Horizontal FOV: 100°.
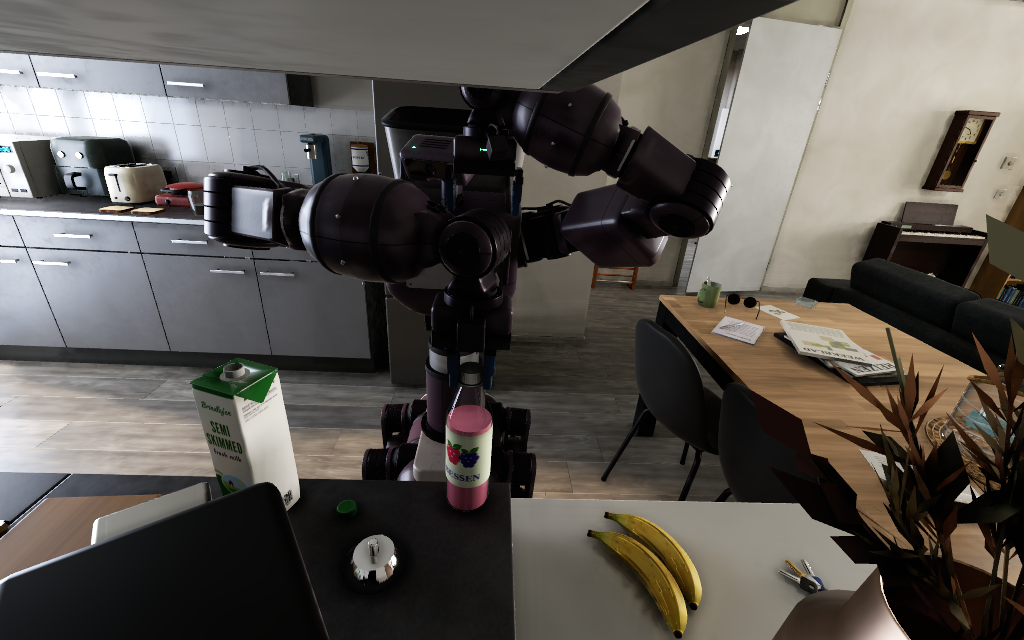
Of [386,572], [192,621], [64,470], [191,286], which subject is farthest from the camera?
[191,286]

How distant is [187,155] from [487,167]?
278.7 cm

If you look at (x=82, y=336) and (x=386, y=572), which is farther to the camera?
(x=82, y=336)

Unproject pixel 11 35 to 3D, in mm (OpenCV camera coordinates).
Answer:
(-171, -97, 147)

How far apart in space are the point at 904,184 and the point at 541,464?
15.357 feet

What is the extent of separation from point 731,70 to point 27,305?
26.467 feet

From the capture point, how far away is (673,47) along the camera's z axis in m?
0.091

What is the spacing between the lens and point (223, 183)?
0.544 m

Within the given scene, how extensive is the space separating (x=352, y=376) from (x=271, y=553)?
250.5cm

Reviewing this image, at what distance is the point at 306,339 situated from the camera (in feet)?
8.045

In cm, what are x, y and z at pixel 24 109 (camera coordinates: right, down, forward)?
(-275.7, -119.0, 244.1)

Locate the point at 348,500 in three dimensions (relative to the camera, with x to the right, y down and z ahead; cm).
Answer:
(-23.8, 26.2, 62.7)

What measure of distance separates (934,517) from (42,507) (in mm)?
963

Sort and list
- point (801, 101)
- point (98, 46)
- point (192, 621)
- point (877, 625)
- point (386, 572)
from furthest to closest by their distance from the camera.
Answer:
1. point (801, 101)
2. point (386, 572)
3. point (877, 625)
4. point (192, 621)
5. point (98, 46)

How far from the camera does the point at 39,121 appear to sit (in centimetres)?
246.8

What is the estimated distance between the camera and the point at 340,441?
6.824ft

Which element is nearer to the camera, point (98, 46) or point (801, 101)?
point (98, 46)

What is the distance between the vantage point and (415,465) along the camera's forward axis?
1.154 meters

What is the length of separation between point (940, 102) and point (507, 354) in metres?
4.549

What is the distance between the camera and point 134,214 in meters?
2.131

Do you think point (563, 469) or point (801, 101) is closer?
point (563, 469)

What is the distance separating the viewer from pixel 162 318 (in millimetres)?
2370

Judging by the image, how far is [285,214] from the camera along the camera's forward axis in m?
0.506
